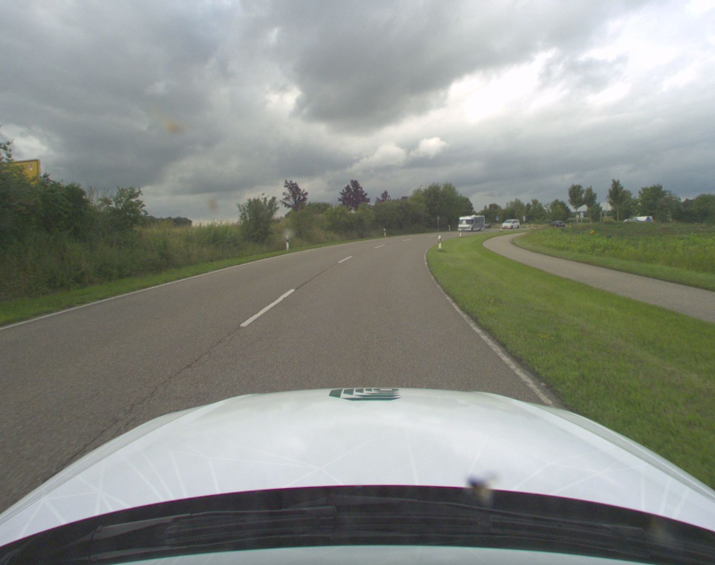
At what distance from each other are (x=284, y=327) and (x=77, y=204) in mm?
10735

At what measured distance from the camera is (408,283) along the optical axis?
38.1 feet

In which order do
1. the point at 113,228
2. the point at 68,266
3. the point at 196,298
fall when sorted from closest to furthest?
the point at 196,298 → the point at 68,266 → the point at 113,228

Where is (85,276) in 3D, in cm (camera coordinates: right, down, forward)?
(-738, -19, 1160)

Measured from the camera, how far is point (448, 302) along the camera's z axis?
854cm

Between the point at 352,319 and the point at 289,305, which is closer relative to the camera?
the point at 352,319

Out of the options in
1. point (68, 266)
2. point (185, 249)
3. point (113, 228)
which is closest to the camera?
point (68, 266)

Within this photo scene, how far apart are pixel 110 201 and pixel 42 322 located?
10449 millimetres

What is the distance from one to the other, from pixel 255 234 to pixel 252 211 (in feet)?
5.48

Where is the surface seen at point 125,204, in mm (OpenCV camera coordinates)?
(-8979, -2995, 16218)

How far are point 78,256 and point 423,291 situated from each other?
942 centimetres

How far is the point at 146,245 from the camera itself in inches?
620

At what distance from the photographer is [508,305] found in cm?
804

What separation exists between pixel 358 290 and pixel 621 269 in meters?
9.85

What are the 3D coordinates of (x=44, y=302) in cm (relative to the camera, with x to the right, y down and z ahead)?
(-642, 36, 886)

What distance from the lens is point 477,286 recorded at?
1038 centimetres

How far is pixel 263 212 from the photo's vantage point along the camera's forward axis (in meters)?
28.1

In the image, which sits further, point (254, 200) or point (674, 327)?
point (254, 200)

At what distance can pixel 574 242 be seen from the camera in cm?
2419

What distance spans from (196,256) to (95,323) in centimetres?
1234

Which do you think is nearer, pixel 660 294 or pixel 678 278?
pixel 660 294

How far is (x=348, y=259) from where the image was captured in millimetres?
20207

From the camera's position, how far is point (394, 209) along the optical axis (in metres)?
64.0
